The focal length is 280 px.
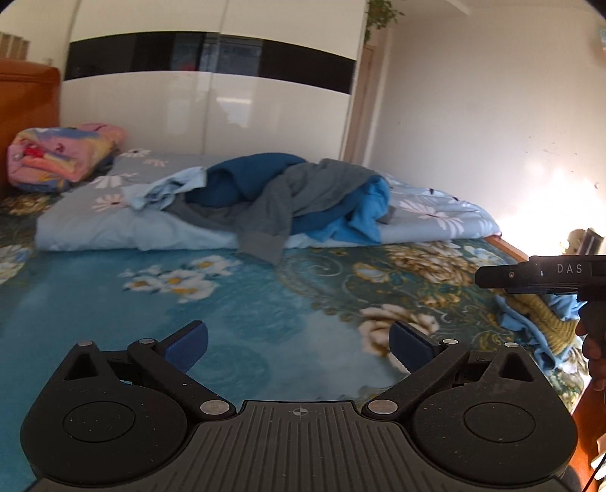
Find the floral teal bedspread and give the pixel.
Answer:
(114, 303)

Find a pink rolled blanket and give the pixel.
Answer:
(61, 155)

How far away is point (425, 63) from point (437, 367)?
11.268 ft

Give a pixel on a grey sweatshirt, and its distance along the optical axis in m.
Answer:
(303, 197), 0.597 m

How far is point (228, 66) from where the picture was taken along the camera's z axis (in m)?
1.478

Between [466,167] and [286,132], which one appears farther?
[466,167]

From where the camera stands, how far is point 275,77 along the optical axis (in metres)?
1.612

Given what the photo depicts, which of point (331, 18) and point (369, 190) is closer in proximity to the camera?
point (369, 190)

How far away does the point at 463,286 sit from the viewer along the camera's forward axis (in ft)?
1.912

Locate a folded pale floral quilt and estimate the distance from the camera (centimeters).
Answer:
(87,223), 45.7 centimeters

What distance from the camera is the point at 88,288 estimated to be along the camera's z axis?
390 millimetres

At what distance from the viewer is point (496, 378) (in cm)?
6.4

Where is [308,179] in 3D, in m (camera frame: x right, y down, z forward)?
(0.018, -0.177, 0.609)

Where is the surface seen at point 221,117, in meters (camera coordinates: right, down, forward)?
(-0.512, -0.932, 1.638)

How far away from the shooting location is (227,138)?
1722 mm

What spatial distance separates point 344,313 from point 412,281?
8.31 inches

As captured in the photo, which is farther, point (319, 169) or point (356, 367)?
point (319, 169)

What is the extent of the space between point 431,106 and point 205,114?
7.402 feet

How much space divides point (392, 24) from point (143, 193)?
3.958m

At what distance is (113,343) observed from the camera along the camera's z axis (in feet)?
1.005

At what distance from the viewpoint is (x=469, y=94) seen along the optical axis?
76.83 inches

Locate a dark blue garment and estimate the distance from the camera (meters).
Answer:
(242,182), 0.554 meters

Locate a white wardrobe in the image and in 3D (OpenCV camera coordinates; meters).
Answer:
(212,114), at (-0.568, -0.945, 1.607)
